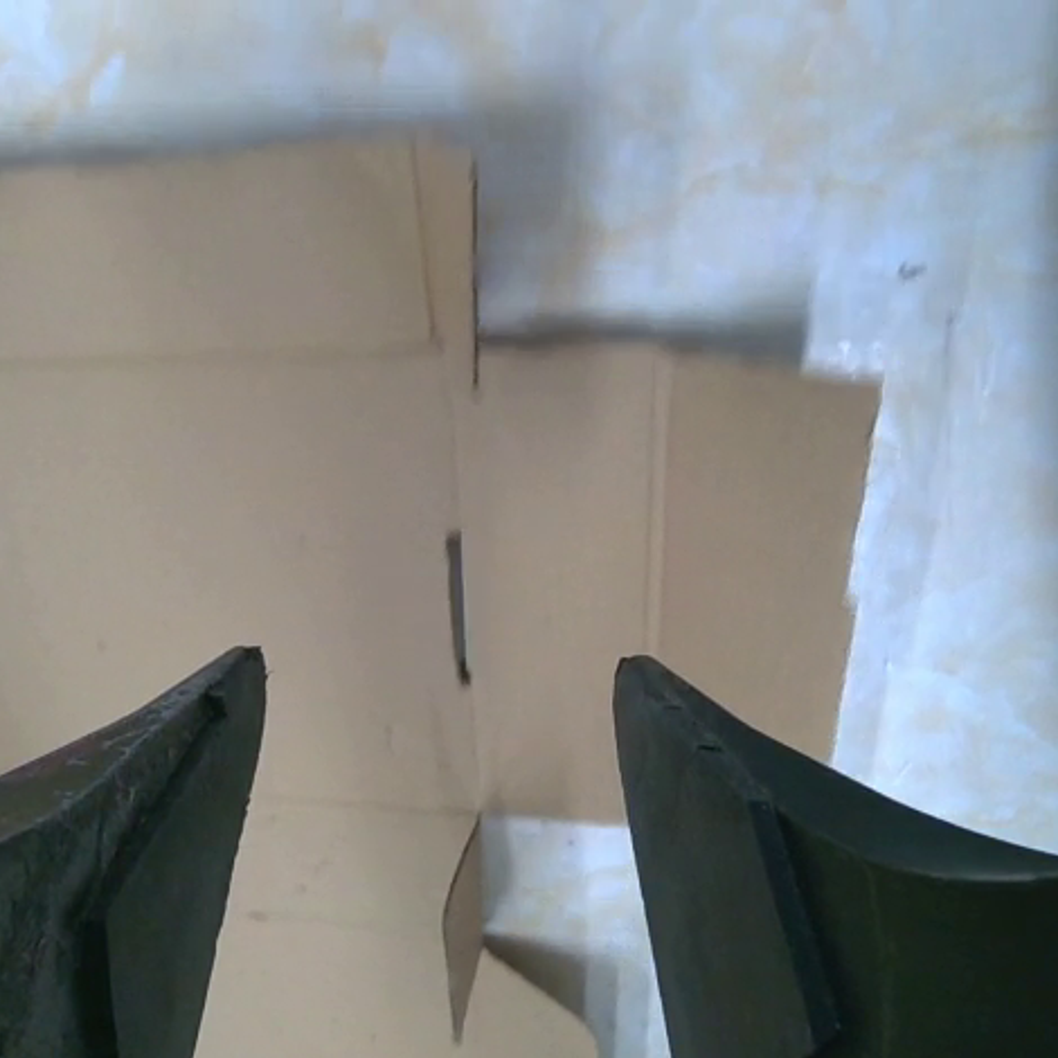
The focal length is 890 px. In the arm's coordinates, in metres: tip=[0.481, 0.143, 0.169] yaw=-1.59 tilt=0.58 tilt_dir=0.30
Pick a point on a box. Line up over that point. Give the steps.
Box: pixel (86, 428)
Going straight down, the gripper lands at: (526, 467)
Gap right in the picture ≈ -0.149 m
Gap up in the picture ≈ 0.008 m
Picture right, in the arm's axes = (cos(yaw), sin(yaw)) = (cos(-1.59), sin(-1.59)) = (-0.019, -1.000)
Picture up, in the arm's axes = (-sin(yaw), cos(yaw)) = (1.000, -0.019)
Move = gap right · picture right + gap up · picture up = -0.149 · (-0.019, -1.000) + 0.008 · (1.000, -0.019) = (0.011, 0.149) m
New position = tip + move = (0.481, 0.143) + (0.011, 0.149) = (0.492, 0.292) m
Length of the move = √(0.011² + 0.149²) = 0.149 m
Lined up before the move (within 0.02 m)? 0.149 ≥ 0.02, so no
